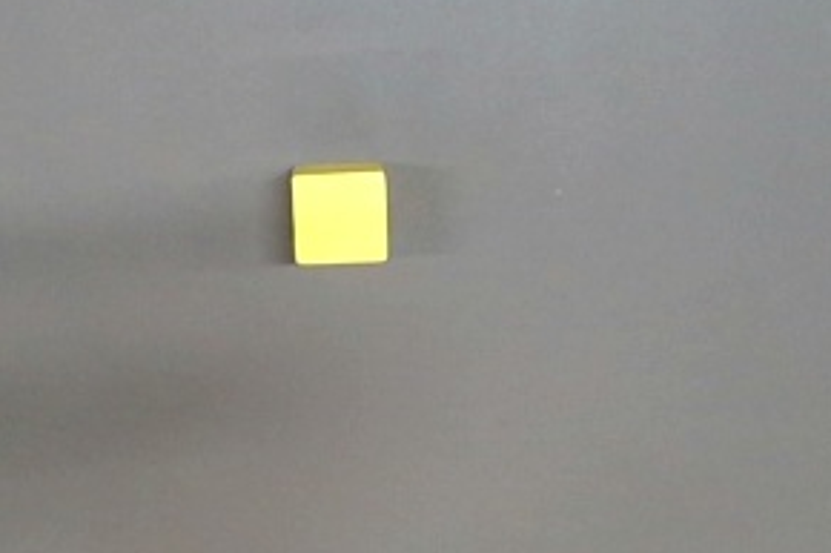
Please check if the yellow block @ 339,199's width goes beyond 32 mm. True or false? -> true
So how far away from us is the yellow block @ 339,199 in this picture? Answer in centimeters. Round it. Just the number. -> 60
